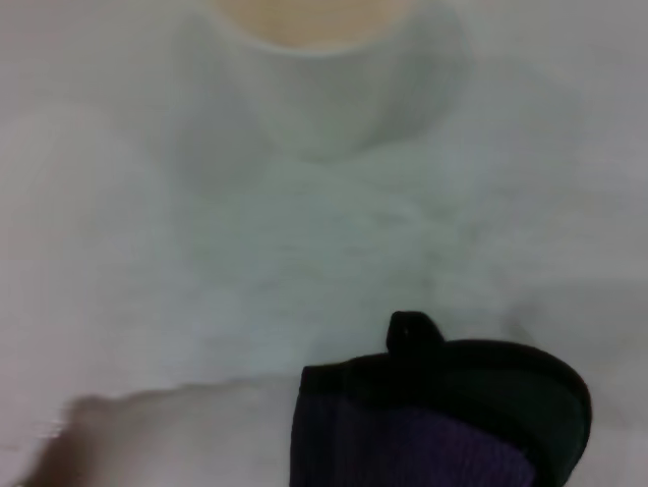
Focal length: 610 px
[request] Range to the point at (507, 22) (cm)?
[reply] about 24.2 centimetres
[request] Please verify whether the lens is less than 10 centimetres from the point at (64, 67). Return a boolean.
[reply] false
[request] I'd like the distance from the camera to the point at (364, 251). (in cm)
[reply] about 22.6 centimetres
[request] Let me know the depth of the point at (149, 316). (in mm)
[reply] about 219 millimetres
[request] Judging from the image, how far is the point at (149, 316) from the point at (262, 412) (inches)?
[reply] about 2.1 inches
